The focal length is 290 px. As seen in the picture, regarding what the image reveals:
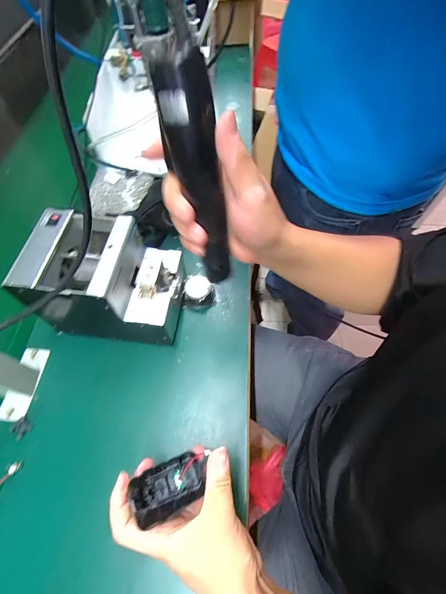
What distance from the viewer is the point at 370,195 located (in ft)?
1.47

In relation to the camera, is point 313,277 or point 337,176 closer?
point 313,277

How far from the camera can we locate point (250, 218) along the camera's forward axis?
9.49 inches

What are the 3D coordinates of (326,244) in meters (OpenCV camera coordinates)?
(0.116, -0.059, 0.323)

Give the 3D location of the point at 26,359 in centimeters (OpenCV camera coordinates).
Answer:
(-29.2, 9.3, 42.6)

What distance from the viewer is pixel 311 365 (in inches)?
20.93

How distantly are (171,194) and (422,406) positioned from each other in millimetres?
287

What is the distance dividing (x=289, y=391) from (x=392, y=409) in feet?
0.85

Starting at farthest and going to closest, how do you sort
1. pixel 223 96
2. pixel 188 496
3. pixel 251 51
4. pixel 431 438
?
pixel 251 51 → pixel 223 96 → pixel 188 496 → pixel 431 438

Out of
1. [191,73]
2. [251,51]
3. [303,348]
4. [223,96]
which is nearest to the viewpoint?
[191,73]

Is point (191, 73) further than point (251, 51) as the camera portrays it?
No

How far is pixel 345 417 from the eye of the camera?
0.39 metres

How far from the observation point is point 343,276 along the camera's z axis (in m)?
0.33

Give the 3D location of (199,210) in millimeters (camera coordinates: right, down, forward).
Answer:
(-21, -78, 256)

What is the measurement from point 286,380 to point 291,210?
324mm

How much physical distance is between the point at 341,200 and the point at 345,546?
47.3cm

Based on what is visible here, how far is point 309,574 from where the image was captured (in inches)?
16.52

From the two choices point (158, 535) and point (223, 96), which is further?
point (223, 96)

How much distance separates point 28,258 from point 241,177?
0.28 m

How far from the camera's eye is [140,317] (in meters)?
0.38

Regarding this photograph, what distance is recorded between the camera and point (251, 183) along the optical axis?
22.9cm

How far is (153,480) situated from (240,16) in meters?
1.09

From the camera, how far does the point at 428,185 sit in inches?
17.40
